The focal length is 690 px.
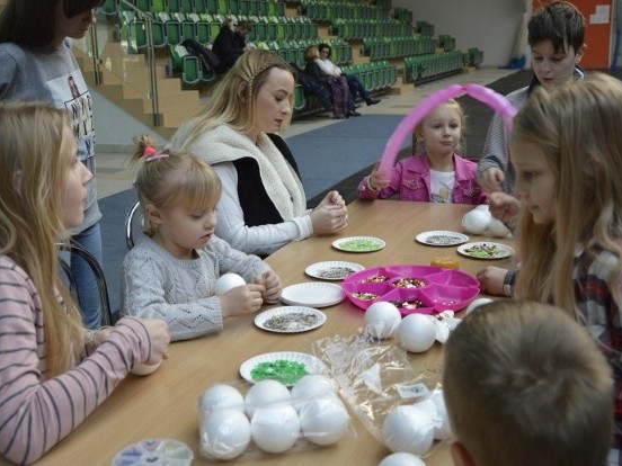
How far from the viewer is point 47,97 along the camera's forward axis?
7.41 ft

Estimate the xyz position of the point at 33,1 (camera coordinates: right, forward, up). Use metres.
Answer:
(-0.86, 2.13, 0.71)

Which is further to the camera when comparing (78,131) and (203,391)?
(78,131)

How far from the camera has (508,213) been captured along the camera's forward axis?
2.39m

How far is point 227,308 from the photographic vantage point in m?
1.77

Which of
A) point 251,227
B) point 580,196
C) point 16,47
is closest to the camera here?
point 580,196

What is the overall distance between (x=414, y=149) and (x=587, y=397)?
8.71ft

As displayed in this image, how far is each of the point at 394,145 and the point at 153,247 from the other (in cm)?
76

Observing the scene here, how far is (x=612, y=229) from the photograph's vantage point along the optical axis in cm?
130

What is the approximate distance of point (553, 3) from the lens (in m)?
2.87

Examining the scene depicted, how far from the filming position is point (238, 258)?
2.16 metres

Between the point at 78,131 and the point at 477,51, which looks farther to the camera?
the point at 477,51

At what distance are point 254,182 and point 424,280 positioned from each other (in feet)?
3.17

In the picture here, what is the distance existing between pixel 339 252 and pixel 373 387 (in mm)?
1062

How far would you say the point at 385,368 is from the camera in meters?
1.42

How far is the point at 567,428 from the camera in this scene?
0.75 meters

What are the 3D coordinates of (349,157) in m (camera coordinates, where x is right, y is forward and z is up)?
(0.44, 7.84, 0.87)

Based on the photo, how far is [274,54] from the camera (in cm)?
279

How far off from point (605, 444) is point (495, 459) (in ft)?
0.42

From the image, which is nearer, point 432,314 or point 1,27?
point 432,314

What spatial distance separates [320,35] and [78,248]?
13153 millimetres

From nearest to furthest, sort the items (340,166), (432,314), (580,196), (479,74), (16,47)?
1. (580,196)
2. (432,314)
3. (16,47)
4. (340,166)
5. (479,74)

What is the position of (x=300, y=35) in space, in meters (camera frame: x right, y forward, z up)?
(-0.21, 13.19, 3.80)
